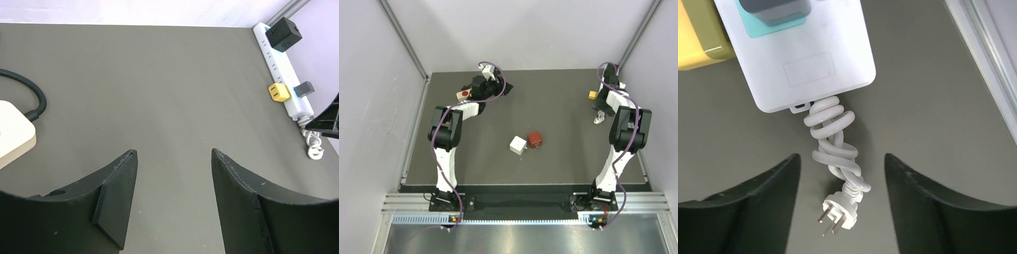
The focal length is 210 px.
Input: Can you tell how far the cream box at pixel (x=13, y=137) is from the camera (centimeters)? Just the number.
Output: 18.9
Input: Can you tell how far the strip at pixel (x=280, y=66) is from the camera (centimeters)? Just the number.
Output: 58.4
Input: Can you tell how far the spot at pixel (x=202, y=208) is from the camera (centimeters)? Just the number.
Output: 28.9
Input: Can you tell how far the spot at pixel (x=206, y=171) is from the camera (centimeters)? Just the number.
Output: 31.9
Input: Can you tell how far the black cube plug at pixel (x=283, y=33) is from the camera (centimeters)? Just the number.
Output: 57.8
